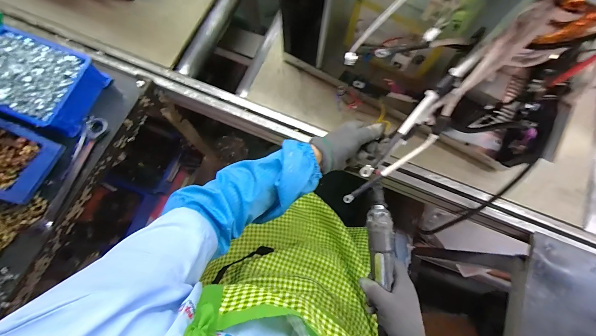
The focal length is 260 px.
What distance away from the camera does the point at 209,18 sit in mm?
618

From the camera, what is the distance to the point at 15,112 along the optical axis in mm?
452

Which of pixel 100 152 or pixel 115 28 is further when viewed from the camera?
pixel 115 28

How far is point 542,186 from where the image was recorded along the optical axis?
0.52 metres

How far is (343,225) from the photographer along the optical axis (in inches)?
24.66

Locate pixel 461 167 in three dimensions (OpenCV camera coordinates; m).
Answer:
(0.331, -0.001, 0.530)

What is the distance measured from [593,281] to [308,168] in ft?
1.79

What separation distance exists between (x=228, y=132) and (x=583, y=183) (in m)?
1.20

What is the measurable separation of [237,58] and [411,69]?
594 millimetres

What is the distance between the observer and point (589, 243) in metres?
0.49

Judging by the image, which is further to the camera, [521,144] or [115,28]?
[115,28]

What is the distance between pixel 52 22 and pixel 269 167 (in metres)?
0.59

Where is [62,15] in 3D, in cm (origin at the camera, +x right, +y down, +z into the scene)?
(-52.8, -34.1, 58.6)

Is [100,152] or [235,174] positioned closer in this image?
[235,174]

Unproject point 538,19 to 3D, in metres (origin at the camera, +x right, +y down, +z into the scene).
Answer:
(0.261, -0.161, 0.283)

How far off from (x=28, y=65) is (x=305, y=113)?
50.8cm

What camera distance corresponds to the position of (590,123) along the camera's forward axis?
54.6cm

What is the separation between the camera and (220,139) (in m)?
1.22

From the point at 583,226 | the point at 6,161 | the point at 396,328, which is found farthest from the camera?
the point at 583,226

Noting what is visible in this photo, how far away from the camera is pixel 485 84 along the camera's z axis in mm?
434

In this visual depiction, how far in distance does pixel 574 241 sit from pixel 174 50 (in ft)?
2.94

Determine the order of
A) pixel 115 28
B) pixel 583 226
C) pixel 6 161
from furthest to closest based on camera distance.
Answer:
pixel 115 28
pixel 583 226
pixel 6 161

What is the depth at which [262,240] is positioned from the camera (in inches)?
23.19
